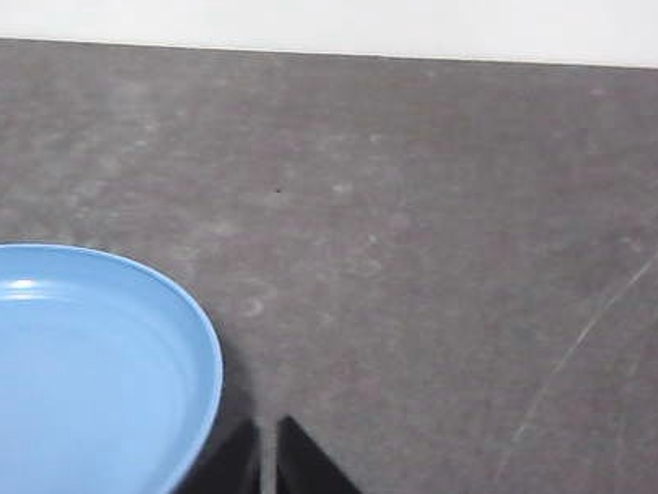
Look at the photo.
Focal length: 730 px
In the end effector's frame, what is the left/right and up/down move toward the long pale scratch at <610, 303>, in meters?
Right 0.169 m, then down 0.075 m.
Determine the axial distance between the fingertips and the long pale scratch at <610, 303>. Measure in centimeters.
Roughly 22.5 cm.
